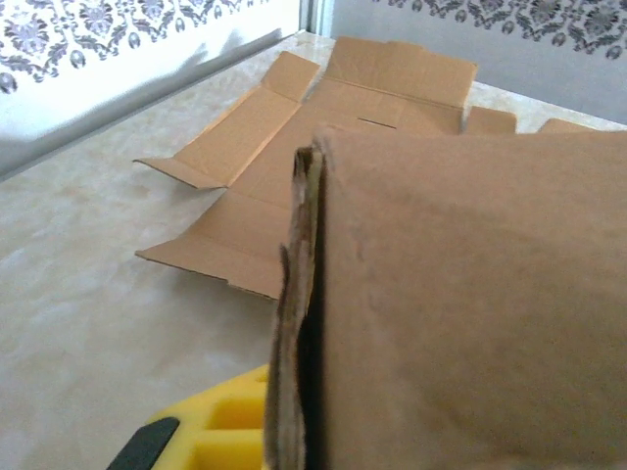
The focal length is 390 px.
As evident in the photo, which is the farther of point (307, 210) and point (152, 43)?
point (152, 43)

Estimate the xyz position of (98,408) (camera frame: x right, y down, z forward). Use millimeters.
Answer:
(-93, 76, 170)

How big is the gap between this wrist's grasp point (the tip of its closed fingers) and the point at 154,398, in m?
0.115

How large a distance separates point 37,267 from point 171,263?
0.086 meters

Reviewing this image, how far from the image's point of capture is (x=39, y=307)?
7.96 inches

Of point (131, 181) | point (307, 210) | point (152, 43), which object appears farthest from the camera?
point (152, 43)

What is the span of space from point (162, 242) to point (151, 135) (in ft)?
0.418

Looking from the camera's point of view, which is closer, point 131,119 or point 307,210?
point 307,210

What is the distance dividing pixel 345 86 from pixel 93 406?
0.358 metres

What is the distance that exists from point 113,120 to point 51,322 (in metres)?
0.238

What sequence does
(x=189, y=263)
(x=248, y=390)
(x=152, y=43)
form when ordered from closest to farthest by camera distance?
(x=248, y=390)
(x=189, y=263)
(x=152, y=43)

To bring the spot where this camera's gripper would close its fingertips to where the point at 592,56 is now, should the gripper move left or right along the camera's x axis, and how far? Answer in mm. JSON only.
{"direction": "right", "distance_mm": 332}

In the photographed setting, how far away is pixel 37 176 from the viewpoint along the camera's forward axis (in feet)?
0.902

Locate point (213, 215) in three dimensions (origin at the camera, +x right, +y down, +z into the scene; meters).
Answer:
(-0.064, -0.015, 0.261)

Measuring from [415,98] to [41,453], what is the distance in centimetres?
40.0

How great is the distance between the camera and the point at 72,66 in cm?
31.9

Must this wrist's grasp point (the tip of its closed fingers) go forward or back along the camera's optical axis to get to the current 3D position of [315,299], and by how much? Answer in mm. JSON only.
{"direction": "back", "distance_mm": 45}

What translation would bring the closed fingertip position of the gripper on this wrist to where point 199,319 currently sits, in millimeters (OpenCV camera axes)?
(-58, 9, 112)

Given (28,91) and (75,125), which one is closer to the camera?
(28,91)

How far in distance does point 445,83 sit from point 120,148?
316 millimetres

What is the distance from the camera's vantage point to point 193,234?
0.812ft

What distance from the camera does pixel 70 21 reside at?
0.304 m

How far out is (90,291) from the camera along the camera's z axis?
212 mm

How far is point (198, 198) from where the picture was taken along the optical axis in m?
0.272

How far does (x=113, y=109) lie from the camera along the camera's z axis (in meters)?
0.364

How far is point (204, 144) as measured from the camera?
1.015 feet

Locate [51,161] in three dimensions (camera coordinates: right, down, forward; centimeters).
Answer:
(-19.3, -5.8, 28.9)
